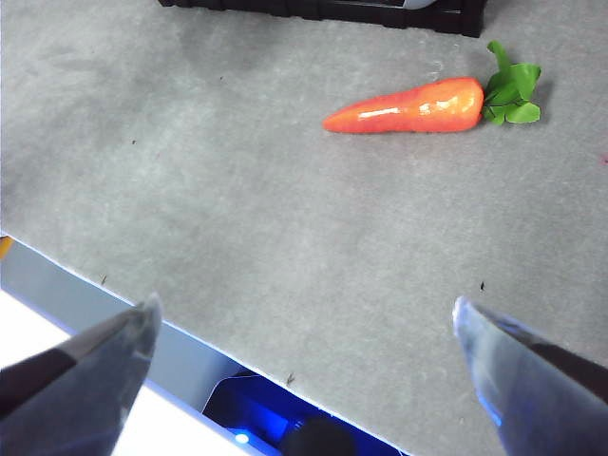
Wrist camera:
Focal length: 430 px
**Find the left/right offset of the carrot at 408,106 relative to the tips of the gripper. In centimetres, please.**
right by 8.2

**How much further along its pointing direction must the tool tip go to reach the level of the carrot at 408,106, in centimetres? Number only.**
25.4

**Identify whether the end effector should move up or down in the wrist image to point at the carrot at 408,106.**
up

